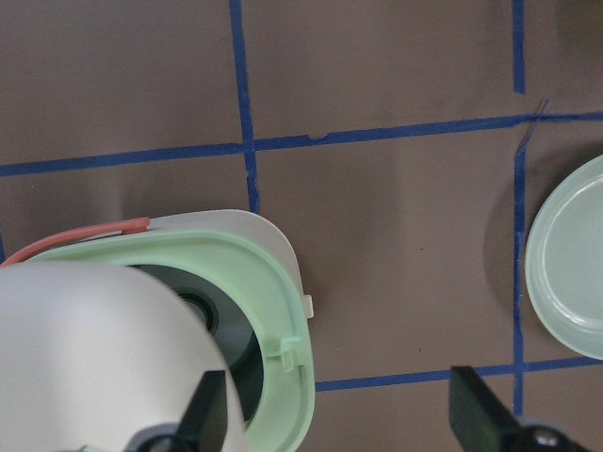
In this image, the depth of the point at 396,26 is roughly 0.395 m.
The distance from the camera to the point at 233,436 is 0.223 m.
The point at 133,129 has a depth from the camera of 0.404 m.
